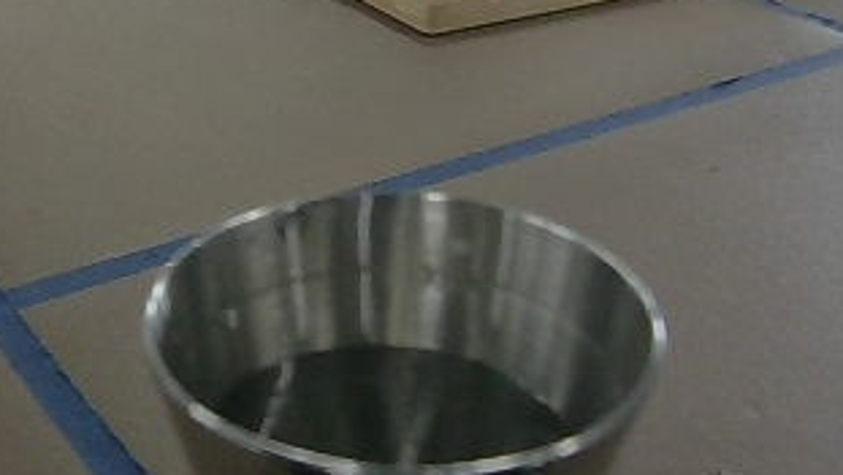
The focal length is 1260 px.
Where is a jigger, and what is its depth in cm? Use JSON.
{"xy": [405, 381], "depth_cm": 19.6}
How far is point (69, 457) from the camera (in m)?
0.28
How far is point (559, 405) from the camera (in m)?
0.19
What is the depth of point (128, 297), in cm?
34.6
